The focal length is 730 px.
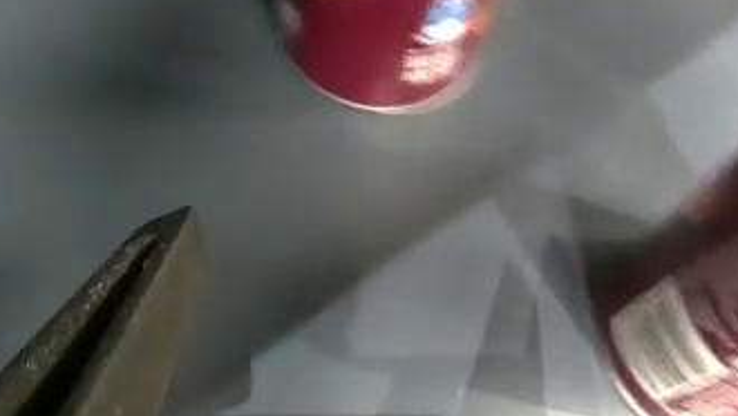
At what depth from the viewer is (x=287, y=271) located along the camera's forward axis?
0.660ft

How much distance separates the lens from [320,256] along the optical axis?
20.4cm

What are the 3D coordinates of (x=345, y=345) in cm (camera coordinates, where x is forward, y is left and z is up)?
(19.3, 0.6, -3.7)

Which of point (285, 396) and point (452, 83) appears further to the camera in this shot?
point (452, 83)

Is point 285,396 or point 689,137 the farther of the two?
point 689,137

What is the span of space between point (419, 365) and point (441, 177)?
0.196 feet

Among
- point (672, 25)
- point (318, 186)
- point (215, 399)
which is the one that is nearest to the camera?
point (215, 399)

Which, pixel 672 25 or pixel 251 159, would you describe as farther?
pixel 672 25

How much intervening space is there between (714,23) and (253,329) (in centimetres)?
20.4

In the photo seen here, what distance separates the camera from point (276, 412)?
0.183 meters

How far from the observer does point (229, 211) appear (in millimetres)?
207

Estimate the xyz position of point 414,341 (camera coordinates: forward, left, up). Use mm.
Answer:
(196, -13, -36)

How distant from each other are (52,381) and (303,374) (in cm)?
10.3

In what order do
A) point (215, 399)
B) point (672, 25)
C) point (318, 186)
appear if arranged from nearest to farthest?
point (215, 399) → point (318, 186) → point (672, 25)

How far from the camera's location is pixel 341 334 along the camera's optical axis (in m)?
0.194

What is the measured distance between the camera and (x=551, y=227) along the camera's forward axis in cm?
21.9

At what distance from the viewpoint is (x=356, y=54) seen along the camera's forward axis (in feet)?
0.702

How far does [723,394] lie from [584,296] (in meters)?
0.050

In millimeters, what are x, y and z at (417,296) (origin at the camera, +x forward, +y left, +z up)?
(202, -14, -25)

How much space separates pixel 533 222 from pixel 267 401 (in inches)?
3.72

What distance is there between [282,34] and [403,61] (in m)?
0.043

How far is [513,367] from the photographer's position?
0.195 meters

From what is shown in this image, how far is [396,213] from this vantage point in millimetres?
214
